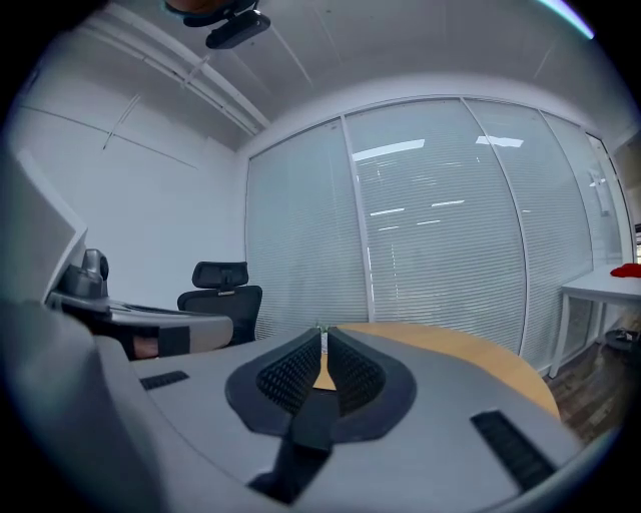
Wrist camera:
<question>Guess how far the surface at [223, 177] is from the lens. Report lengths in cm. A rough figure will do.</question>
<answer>~132 centimeters</answer>
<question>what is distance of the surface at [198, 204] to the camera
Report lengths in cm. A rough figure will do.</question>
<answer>~107 centimeters</answer>
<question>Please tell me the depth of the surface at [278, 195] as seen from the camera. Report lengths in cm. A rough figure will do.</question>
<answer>~118 centimeters</answer>
